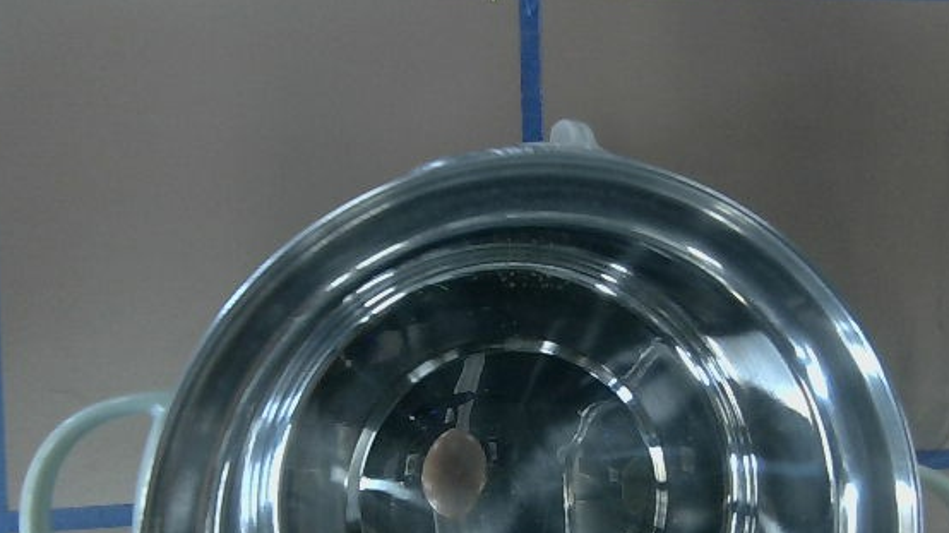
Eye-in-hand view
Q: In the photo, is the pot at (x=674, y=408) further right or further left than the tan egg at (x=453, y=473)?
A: Right
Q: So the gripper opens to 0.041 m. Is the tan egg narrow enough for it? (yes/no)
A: Yes
